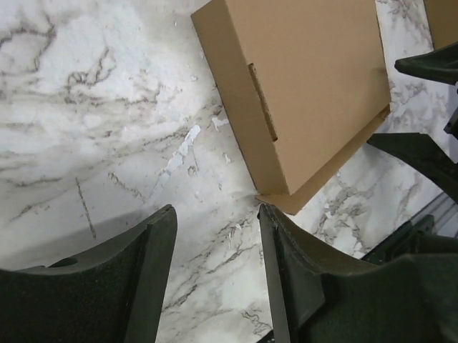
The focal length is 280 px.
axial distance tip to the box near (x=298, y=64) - 10.0 cm
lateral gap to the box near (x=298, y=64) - right by 5.4 cm
